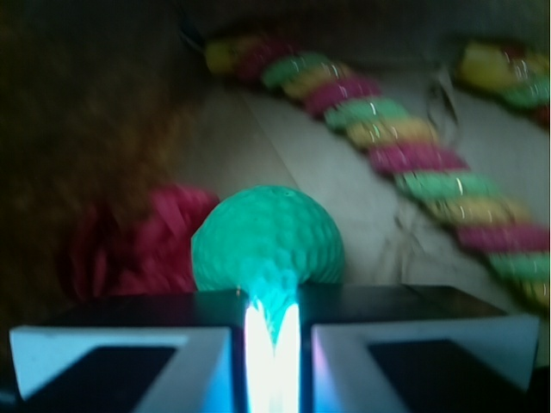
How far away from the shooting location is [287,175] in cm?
9.7

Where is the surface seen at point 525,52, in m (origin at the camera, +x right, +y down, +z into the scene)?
(0.075, -0.045, 0.070)

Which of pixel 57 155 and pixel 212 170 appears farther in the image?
pixel 212 170

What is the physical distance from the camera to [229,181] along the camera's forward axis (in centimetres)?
10.3

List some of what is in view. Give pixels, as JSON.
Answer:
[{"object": "green ball", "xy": [266, 237]}]

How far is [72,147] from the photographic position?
79mm

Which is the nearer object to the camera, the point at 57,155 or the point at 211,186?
the point at 57,155

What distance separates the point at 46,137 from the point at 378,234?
0.321 ft

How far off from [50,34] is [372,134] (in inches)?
3.51

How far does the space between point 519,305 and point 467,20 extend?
0.275ft

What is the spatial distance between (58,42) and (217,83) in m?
0.053

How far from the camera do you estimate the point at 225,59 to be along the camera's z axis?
95 millimetres

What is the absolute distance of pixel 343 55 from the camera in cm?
9.0

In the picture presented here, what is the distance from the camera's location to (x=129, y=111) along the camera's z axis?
8.8 centimetres

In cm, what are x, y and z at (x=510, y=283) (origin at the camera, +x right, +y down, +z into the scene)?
(6.7, 2.0, 7.1)

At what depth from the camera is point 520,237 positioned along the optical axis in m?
0.064

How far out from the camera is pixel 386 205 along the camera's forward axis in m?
0.086
